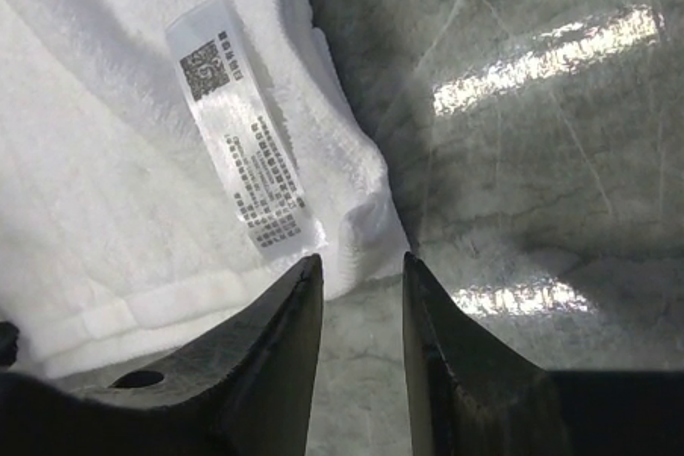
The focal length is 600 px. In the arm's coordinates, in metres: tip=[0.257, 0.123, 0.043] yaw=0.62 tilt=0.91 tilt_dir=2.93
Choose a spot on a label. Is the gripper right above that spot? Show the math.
Label: at (245, 149)
Where the gripper would land: (441, 241)
Offset right in the image ≈ -0.058 m
Offset up in the image ≈ 0.024 m
Image right, in the arm's axes = (cos(yaw), sin(yaw)) = (cos(0.62), sin(0.62)) = (0.814, 0.581)
Image up, in the arm's axes = (-sin(yaw), cos(yaw)) = (-0.581, 0.814)
Move = offset right · image right + offset up · image up = -0.058 · (0.814, 0.581) + 0.024 · (-0.581, 0.814) = (-0.061, -0.014) m
Target = tip + move = (0.257, 0.123) + (-0.061, -0.014) = (0.196, 0.109) m
Length of the move = √((-0.061)² + (-0.014)²) = 0.063 m
Lined up (within 0.02 m)? 0.063 ≥ 0.02, so no
